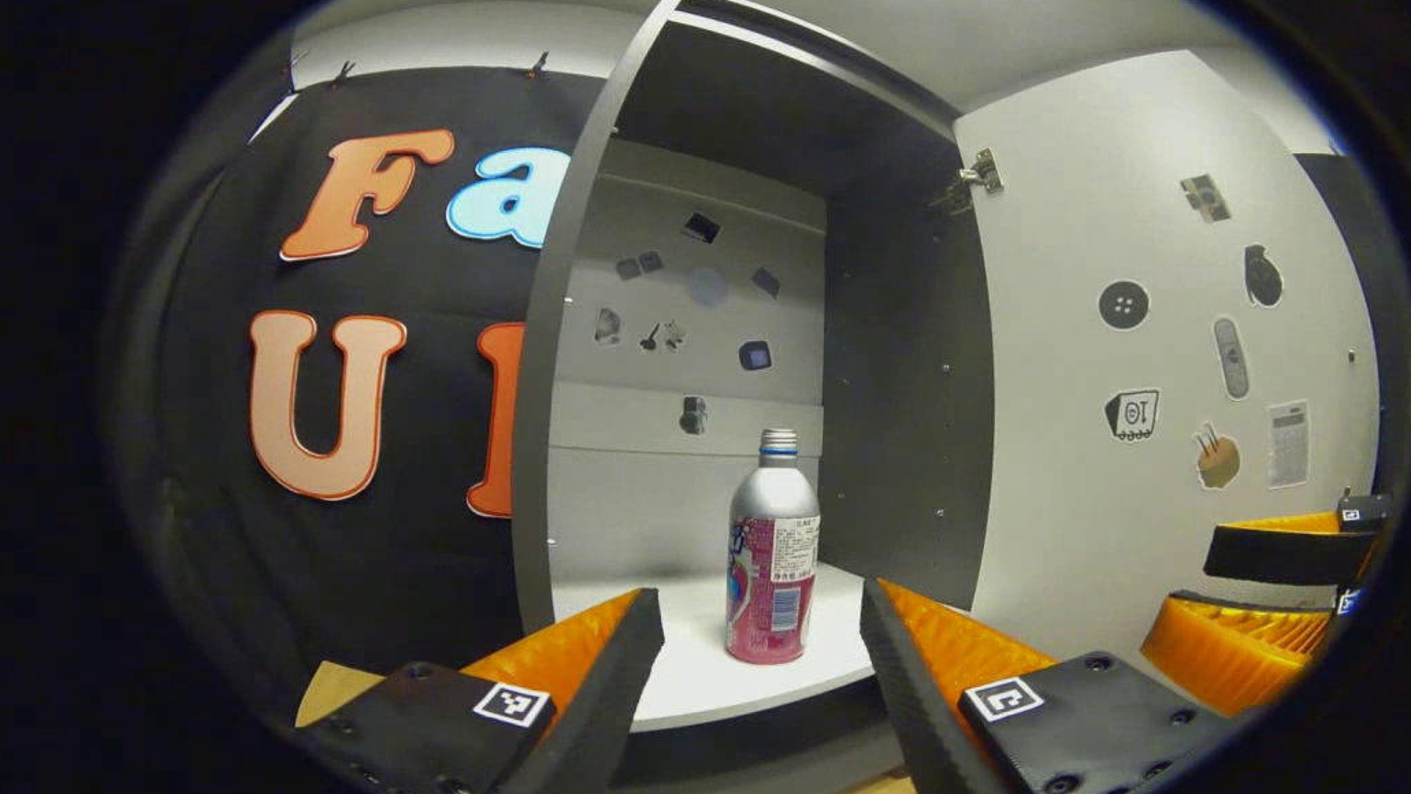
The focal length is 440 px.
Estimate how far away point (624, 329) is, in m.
0.485
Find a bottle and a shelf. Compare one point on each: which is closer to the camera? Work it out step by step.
Bottle: pixel (773, 551), depth: about 28.1 cm
Shelf: pixel (704, 676), depth: about 24.9 cm
Depths: 24.9 < 28.1
Closer to the camera: shelf
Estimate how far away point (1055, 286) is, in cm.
30.5
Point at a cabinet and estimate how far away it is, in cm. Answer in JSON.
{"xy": [594, 348], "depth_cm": 46.5}
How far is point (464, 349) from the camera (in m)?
0.523
